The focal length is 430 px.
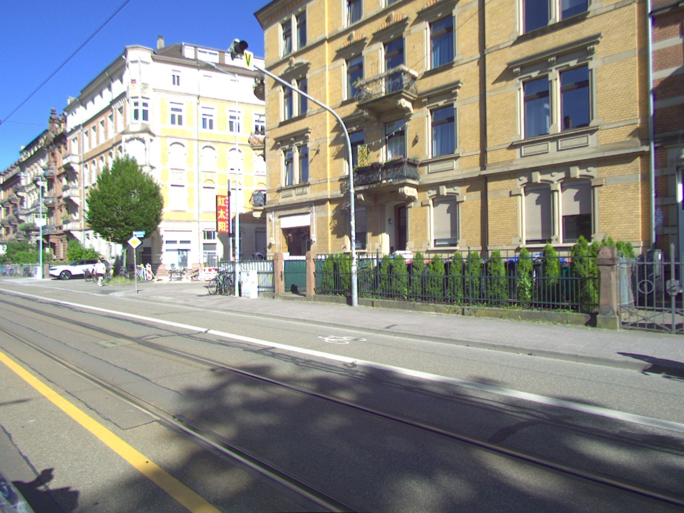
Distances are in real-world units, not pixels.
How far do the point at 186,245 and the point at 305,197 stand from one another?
844 inches

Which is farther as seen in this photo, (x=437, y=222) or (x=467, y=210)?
(x=437, y=222)

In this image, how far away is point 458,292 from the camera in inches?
436

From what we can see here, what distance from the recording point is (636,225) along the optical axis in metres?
13.2

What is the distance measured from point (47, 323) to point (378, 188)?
12.8 meters

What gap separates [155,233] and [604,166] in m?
30.3

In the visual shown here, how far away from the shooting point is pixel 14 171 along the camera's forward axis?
72.3 m

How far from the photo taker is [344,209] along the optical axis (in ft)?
69.2

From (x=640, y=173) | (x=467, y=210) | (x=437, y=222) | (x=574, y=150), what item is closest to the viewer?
(x=640, y=173)

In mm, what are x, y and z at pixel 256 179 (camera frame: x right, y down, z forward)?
(-8566, -7488, 42382)

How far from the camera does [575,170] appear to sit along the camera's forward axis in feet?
46.6

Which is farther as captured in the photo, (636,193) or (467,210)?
(467,210)

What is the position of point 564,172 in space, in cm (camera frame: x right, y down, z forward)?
(735, -268, 1444)

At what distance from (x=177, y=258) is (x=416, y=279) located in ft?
98.2

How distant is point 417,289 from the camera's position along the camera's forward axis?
11.8 meters

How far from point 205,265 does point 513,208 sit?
31.3m

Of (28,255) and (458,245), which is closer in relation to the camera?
(458,245)

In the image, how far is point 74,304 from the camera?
16101 millimetres

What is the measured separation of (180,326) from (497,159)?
486 inches

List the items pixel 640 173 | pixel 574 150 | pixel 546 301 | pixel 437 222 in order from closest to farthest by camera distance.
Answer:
pixel 546 301, pixel 640 173, pixel 574 150, pixel 437 222

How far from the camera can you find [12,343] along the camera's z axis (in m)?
8.03

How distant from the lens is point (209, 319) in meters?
11.8

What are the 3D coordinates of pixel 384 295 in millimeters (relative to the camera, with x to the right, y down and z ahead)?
(1215, 1091, 12448)
